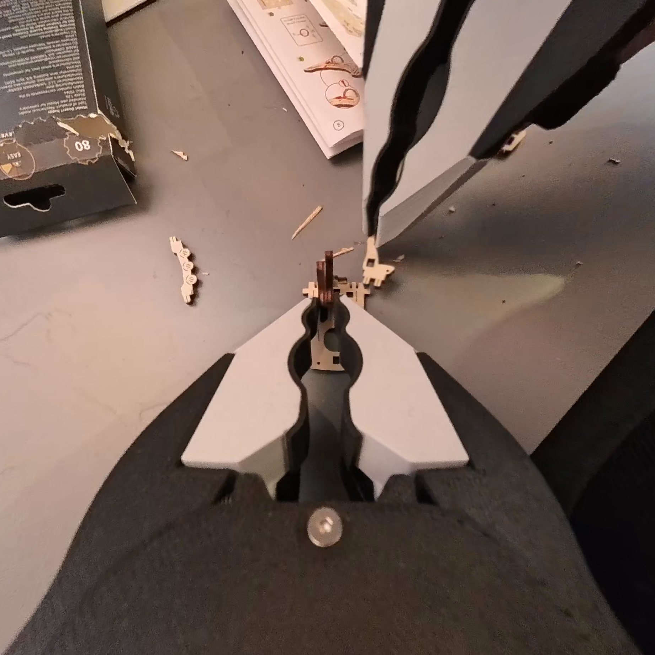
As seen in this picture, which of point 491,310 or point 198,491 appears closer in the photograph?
point 198,491

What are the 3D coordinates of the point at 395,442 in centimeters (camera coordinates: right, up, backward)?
(1.6, -2.7, -6.7)

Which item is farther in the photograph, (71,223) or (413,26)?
(71,223)

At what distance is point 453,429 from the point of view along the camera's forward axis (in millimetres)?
70

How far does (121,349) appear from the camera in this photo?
0.152m

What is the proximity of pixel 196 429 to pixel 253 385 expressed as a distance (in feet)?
0.060

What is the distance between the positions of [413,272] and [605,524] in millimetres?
142

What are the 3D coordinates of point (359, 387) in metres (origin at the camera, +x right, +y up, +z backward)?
(0.009, -0.017, -0.082)

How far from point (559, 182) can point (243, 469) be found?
0.233 metres

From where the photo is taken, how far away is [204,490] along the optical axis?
0.190 feet

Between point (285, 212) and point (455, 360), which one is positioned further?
point (285, 212)

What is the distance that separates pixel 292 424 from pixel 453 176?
0.338ft

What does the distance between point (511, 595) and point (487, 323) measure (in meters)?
0.136

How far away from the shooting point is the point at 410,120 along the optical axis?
0.394ft

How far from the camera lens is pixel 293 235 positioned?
16.9 centimetres

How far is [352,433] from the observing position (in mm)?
70

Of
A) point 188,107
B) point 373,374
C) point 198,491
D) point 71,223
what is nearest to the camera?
point 198,491

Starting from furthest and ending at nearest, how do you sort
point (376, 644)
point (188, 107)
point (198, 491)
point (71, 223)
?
point (188, 107)
point (71, 223)
point (198, 491)
point (376, 644)

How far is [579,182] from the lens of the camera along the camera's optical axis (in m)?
0.178

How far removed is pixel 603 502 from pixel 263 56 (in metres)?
0.323

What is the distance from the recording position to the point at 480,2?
0.267ft

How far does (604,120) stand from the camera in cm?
19.0

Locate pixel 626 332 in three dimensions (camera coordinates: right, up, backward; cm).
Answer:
(16.1, -0.3, -15.5)
